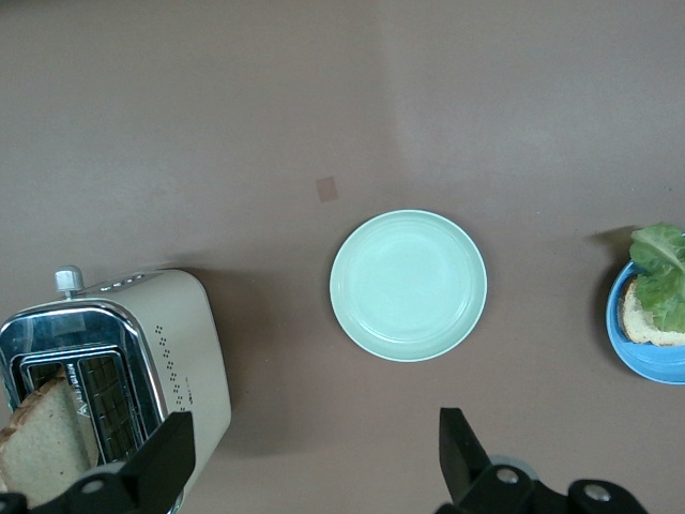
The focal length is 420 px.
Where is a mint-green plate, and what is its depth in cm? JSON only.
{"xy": [408, 273], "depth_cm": 54.3}
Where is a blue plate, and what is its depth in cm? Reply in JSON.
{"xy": [657, 363], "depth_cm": 54.3}
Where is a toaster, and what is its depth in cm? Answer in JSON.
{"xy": [132, 339], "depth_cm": 39.1}
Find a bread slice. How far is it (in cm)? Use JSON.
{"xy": [638, 327], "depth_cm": 53.0}
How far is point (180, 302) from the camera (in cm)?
48.2
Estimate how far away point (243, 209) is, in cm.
54.6
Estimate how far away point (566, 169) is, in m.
0.518
